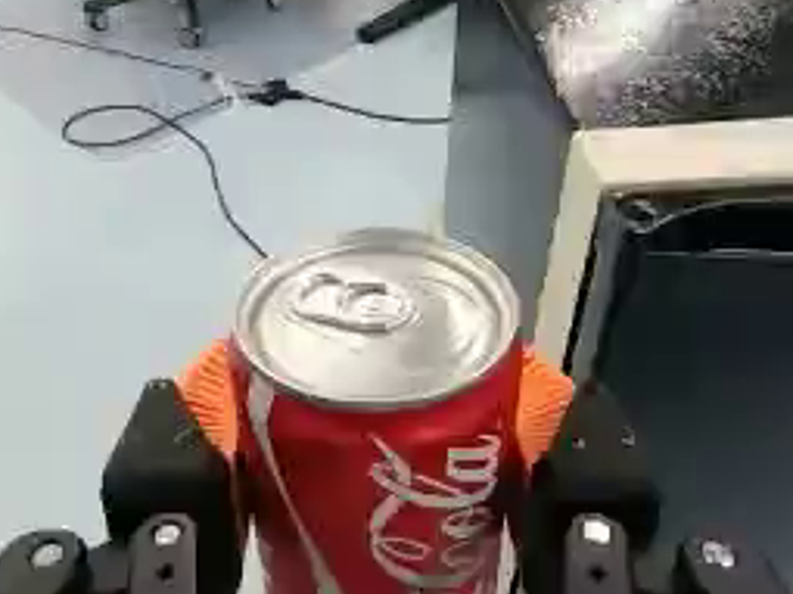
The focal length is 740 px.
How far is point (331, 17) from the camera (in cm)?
241.1
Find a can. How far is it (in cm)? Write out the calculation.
Location: (371, 343)
Endpoints: (244, 477), (505, 477)
Apparent size = 505 - 244 = 261 px
True size ~ 4.9 cm
Distance from the camera = focal length * true size / apparent size = 740 * 4.9 / 261 = 13.9 cm
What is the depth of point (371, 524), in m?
0.131
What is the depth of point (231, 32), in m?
2.311
